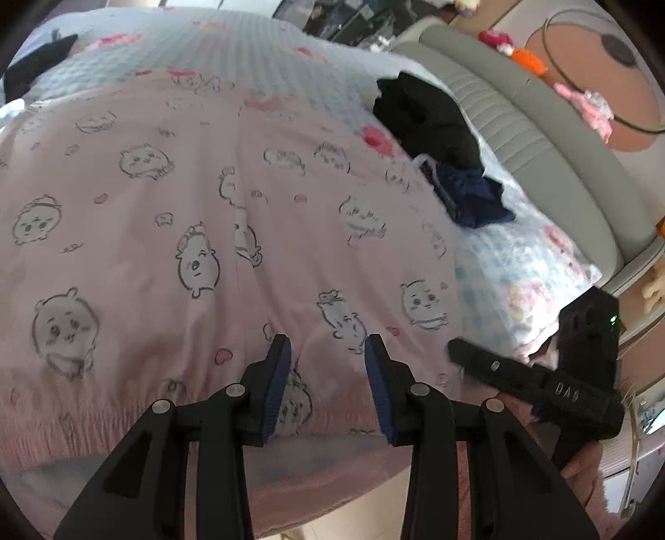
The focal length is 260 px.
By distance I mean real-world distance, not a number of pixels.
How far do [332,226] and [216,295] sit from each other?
0.10 meters

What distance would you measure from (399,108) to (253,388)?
53.5 centimetres

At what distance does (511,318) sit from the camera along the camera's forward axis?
11.02 inches

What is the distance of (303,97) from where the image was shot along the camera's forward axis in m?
0.33

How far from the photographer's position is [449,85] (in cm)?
73.5

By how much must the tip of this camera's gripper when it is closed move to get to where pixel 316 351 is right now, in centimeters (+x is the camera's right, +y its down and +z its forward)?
(-0.5, 0.5, 0.2)

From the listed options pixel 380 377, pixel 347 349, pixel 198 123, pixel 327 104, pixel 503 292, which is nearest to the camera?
pixel 380 377

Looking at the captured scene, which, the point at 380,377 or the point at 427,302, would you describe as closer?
the point at 380,377

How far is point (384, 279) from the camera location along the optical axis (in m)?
0.19

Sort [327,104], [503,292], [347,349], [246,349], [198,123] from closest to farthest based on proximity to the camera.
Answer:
[246,349]
[347,349]
[198,123]
[503,292]
[327,104]

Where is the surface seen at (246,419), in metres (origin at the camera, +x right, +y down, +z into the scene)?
(-0.024, 0.043, 0.066)

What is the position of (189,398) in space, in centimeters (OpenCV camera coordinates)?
(-5.7, 5.1, 8.7)

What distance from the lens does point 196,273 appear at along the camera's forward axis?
0.12m

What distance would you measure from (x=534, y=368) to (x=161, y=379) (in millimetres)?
213

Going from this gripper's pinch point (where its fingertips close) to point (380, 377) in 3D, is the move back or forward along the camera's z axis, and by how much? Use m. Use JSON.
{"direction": "back", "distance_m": 0.044}

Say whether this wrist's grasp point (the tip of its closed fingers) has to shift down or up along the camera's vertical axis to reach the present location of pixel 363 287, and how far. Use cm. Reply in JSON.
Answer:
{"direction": "up", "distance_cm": 2.7}

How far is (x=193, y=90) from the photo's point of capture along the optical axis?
205 mm

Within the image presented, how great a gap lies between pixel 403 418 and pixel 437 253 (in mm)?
213

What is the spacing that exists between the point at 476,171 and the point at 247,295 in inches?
19.30

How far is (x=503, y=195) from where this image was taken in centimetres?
48.2

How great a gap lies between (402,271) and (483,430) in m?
0.16

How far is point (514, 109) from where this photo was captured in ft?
1.94

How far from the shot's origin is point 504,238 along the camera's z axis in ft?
1.17

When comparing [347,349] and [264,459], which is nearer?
[264,459]

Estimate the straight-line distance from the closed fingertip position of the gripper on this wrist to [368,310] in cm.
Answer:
4.6

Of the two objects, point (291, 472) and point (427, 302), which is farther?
point (427, 302)

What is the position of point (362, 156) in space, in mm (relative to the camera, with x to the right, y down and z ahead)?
(44, -146, 289)
